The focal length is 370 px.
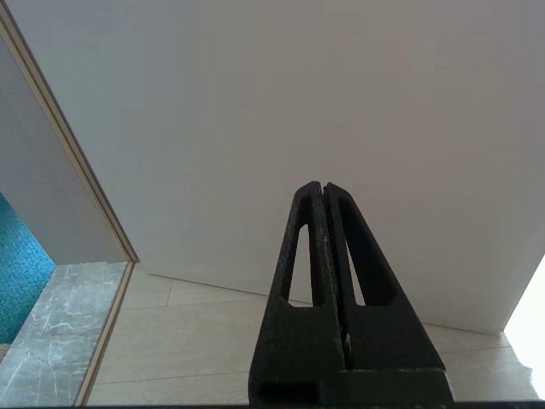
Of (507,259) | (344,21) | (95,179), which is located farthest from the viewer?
(95,179)

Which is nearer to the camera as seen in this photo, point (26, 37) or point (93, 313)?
point (26, 37)

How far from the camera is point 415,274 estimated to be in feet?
2.54

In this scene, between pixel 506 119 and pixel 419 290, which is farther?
pixel 419 290

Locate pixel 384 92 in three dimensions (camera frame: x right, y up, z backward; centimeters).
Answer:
(16.6, 16.7, -54.8)

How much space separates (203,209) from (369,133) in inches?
16.57

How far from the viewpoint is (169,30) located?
1.943 feet

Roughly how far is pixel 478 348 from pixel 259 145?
2.243 ft

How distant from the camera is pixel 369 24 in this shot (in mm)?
497

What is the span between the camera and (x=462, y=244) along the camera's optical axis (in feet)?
2.25

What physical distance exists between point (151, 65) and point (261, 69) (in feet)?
0.65

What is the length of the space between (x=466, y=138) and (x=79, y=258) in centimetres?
109.8

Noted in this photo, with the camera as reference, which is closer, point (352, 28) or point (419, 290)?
point (352, 28)

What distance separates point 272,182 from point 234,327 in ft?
1.39

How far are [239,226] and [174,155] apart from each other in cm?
21.1

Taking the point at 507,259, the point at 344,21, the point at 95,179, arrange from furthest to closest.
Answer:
the point at 95,179 > the point at 507,259 > the point at 344,21

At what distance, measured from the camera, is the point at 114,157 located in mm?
822

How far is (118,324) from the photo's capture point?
98.7cm

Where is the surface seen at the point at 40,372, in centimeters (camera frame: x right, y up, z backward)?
(-56.7, -40.9, -90.3)

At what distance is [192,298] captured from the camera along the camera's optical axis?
1018 millimetres

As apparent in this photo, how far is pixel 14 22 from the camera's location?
0.67 m

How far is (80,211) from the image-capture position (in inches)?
39.29

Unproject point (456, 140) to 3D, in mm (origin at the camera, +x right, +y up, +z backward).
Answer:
(285, 99, -560)
